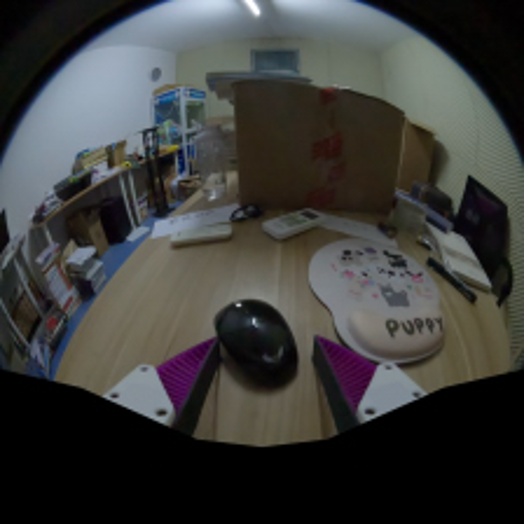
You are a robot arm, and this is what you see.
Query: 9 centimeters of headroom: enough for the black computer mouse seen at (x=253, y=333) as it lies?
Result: Yes.
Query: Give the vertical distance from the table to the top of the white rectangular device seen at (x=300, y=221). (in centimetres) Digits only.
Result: 2
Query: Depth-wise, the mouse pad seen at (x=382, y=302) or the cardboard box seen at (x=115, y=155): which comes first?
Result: mouse pad
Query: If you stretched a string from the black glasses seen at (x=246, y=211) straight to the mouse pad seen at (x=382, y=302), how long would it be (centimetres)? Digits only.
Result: 33
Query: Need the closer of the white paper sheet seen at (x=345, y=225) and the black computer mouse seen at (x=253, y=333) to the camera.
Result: black computer mouse
